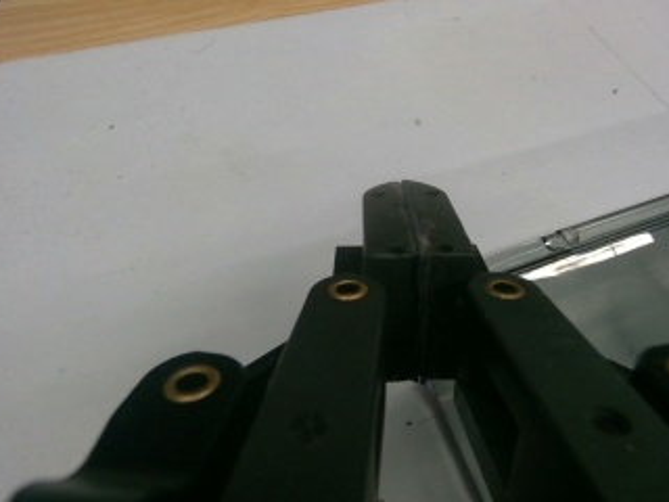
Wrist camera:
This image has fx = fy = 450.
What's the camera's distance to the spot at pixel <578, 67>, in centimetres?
About 19.7 centimetres from the camera.
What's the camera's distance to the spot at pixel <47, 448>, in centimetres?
About 12.2 centimetres from the camera.
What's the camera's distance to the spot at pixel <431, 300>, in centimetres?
About 8.5 centimetres from the camera.
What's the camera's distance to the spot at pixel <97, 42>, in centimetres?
About 23.5 centimetres from the camera.
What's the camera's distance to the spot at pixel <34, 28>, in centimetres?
About 24.2 centimetres from the camera.
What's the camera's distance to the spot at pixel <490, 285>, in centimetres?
About 7.7 centimetres from the camera.
